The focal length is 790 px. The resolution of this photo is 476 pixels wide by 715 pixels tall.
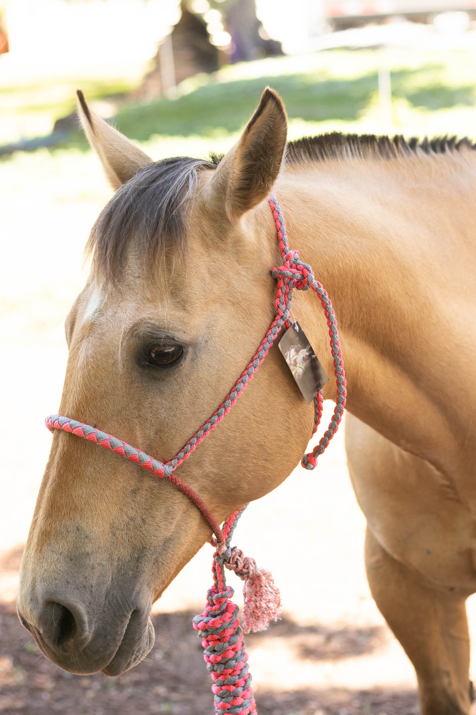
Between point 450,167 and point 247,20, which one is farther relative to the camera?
point 247,20

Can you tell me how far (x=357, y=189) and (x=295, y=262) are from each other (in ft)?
1.22

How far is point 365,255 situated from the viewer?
5.89 feet

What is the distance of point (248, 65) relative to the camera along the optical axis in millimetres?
20677

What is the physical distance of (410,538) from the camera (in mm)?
2217

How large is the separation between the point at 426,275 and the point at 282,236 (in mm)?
392

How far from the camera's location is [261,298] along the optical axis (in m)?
1.63

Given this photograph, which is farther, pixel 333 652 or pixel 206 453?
pixel 333 652

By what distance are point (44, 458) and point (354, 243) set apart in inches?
167

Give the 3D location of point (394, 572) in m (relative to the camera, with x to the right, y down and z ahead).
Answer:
(0.48, 0.66, 2.43)

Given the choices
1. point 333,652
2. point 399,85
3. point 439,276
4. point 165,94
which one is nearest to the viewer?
point 439,276

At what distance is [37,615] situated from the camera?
1.47 meters

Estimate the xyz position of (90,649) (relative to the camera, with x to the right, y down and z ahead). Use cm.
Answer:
(-28, 56, 151)

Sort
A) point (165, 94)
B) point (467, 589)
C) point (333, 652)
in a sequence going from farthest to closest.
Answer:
point (165, 94)
point (333, 652)
point (467, 589)

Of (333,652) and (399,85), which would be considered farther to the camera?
(399,85)

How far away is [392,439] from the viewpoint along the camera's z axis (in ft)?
6.41

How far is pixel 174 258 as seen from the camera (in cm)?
156

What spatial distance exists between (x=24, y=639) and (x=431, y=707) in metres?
2.06

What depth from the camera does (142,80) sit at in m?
22.1

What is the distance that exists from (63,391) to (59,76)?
29.2m

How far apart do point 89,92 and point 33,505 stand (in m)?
21.2

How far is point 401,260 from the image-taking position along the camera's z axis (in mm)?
1825

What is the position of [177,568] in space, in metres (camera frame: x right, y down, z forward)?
(-0.13, 0.44, 1.63)
